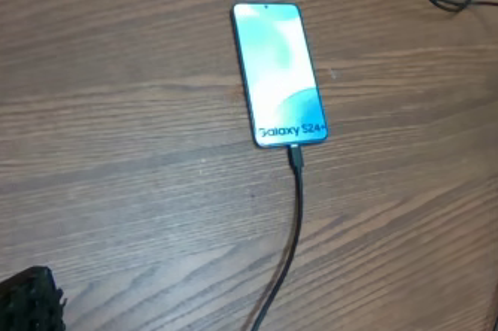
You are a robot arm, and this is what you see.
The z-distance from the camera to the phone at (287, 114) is 47.6 cm.
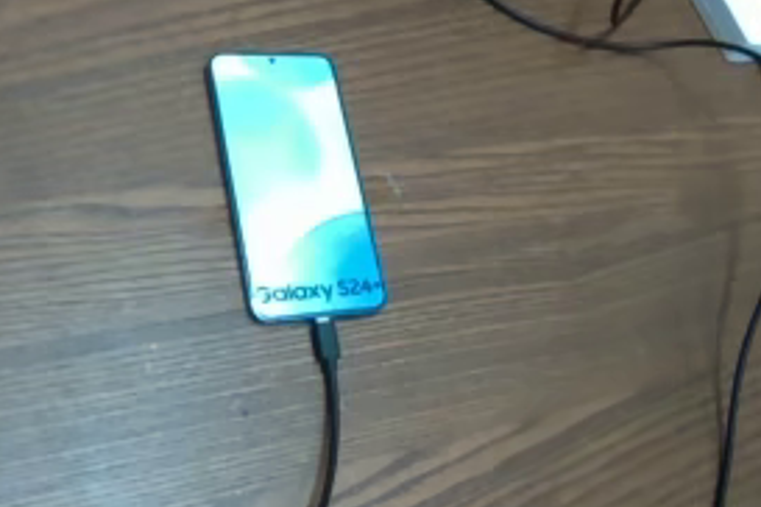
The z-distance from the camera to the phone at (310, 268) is 47.6 cm.
